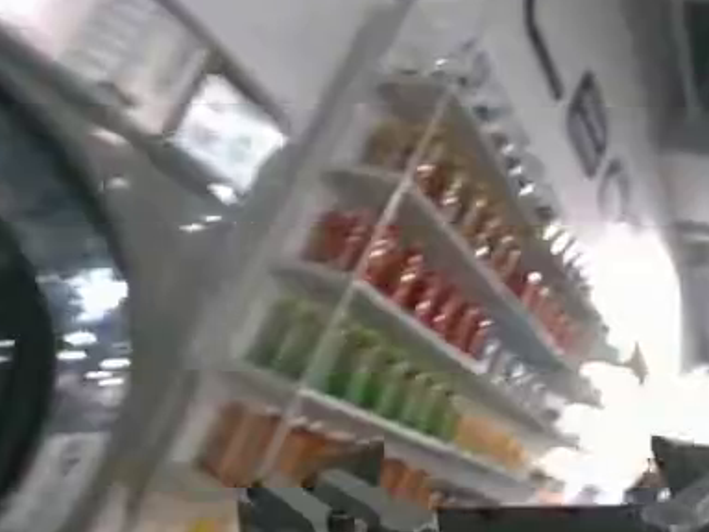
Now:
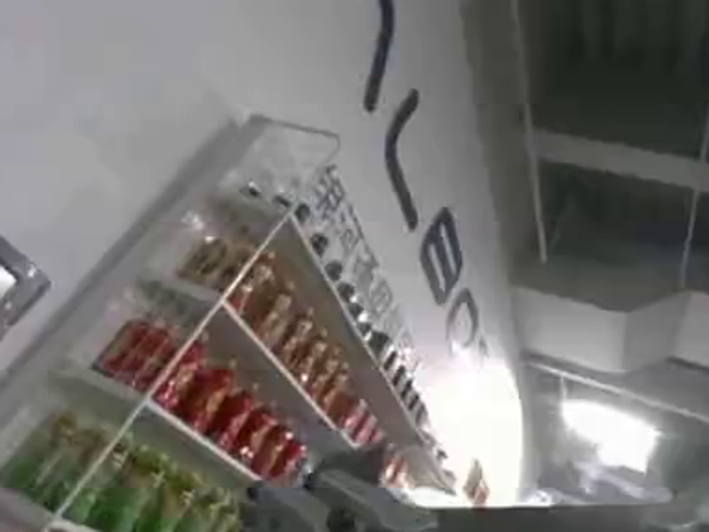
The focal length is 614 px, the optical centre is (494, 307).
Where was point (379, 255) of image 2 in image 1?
[528, 129]
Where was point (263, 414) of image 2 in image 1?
[450, 292]
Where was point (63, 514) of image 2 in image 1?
[307, 384]
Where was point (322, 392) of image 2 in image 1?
[498, 268]
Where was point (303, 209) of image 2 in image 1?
[462, 82]
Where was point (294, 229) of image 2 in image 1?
[458, 102]
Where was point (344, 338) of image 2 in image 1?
[512, 214]
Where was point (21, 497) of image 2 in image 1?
[270, 373]
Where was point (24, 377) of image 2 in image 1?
[252, 270]
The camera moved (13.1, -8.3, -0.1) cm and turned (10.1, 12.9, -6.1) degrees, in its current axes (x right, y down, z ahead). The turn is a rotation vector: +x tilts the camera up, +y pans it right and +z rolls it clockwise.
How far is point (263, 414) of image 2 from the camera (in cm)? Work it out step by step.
In image 1: (450, 292)
Lens distortion: small
Corrected for the turn = (450, 292) rotated by (-10.1, -12.9, 6.1) degrees = (301, 390)
Disparity in x = 301 - 263 = 38 px
Pixels from centre = 301 - 494 = -193 px
Depth = (focal length * move right - pixels from centre * move ahead) / disparity = (614 * 13.1 - (-193) * (-0.1)) / 38 = (8043.4 - 19.3) / 38 = 8024.1 / 38 = 211.2 cm
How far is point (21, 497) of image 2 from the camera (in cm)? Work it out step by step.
In image 1: (270, 373)
Lens distortion: too large to triangulate
Depth ≈ 136.3 cm
